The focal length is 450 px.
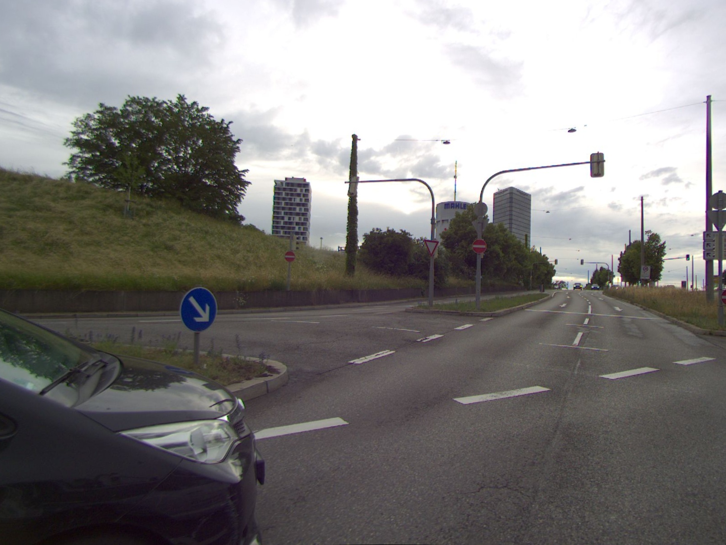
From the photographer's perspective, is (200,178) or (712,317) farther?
(200,178)

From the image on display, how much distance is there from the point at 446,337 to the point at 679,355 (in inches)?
198

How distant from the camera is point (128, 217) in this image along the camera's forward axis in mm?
29794

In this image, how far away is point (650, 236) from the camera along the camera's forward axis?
5890 centimetres

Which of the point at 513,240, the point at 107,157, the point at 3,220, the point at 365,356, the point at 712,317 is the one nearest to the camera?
the point at 365,356

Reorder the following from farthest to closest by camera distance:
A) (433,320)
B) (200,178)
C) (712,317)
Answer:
(200,178) > (712,317) > (433,320)

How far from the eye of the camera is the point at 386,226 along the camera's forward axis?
3864cm

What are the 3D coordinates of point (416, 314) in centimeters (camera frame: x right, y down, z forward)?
(195, 146, 1591)

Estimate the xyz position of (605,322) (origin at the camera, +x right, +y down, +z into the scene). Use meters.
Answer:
(8.69, 1.73, 15.47)

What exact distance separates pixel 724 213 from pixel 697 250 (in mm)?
11478

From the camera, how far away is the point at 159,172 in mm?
41944

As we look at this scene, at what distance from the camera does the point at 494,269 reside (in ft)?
226

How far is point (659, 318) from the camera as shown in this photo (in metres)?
18.4

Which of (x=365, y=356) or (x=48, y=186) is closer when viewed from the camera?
(x=365, y=356)

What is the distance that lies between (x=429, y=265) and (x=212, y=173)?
2024cm

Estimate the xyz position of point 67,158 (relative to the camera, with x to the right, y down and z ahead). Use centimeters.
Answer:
(-2306, -859, 3653)

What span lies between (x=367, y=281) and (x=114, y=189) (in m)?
20.0

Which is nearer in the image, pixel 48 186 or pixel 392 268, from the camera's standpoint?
pixel 48 186

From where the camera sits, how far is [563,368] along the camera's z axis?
7.47 meters

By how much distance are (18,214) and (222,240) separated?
10.6 metres

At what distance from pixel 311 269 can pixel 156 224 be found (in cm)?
1020

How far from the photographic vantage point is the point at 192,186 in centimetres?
4152

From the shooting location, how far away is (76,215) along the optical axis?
26.2 metres
